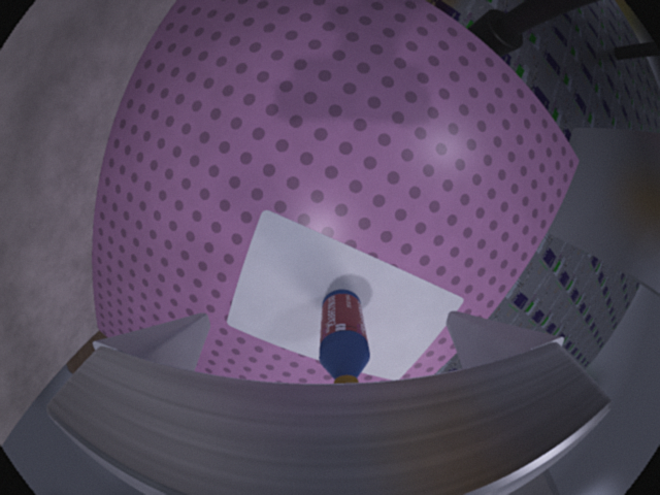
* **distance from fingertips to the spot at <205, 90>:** 16 inches
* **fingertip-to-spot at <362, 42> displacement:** Right by 2 inches, up by 11 inches and forward by 11 inches
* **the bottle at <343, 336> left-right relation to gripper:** Right
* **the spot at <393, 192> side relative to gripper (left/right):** Right
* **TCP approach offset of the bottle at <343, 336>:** 6 inches
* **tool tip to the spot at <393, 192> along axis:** 11 inches
